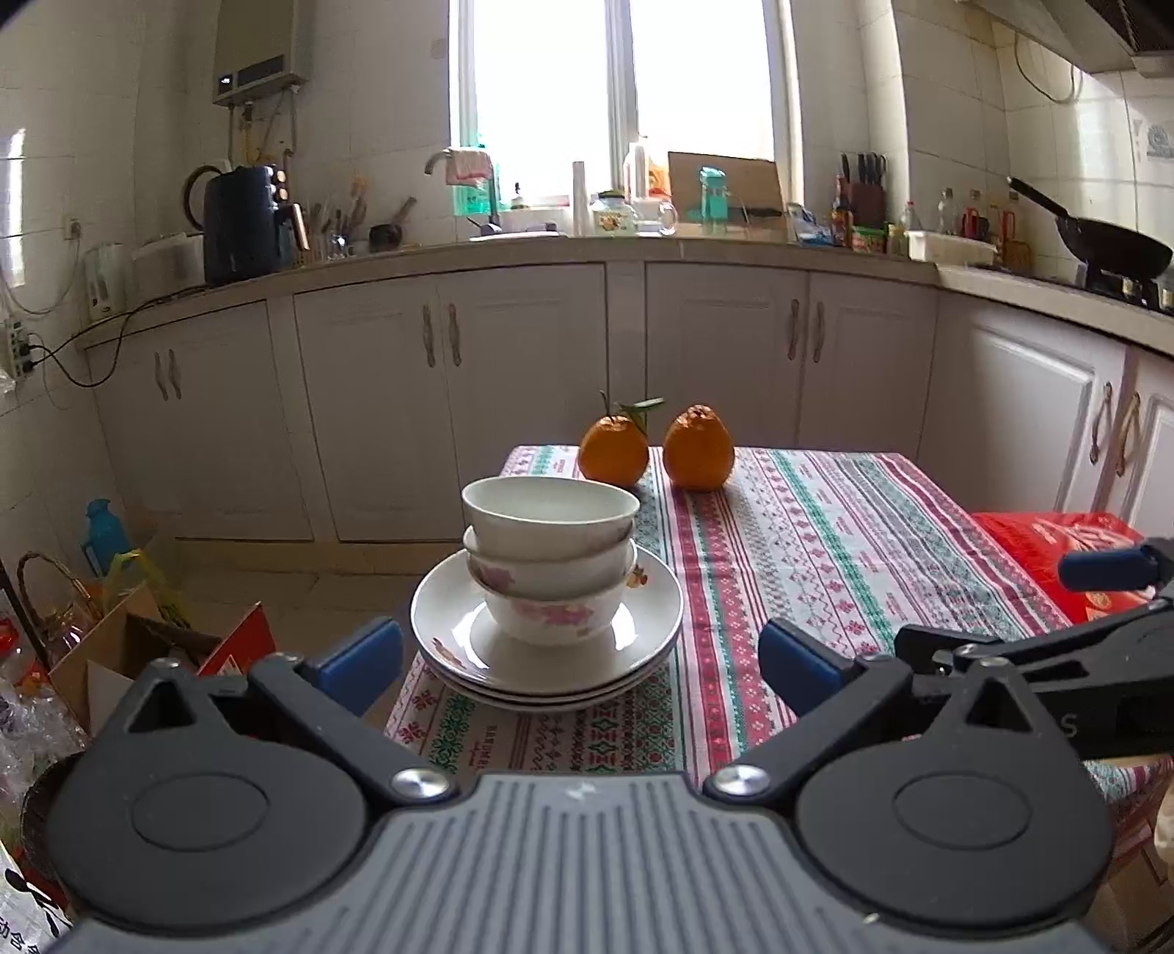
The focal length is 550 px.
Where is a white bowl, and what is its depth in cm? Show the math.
Pixel: (515, 577)
Opposite edges: (468, 561), (629, 571)
Span in the image = sqrt((629 - 468)**2 + (571 - 561)**2) = 161 px
Real span ~ 9.7 cm
Depth = focal length * real span / span in the image = 550 * 9.7 / 161 = 33.1 cm
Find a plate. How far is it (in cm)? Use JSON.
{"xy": [458, 634], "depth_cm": 35.5}
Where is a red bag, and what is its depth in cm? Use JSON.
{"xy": [1037, 541], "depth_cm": 48.2}
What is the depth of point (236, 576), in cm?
142.1
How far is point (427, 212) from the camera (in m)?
1.477
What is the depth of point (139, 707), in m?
0.060
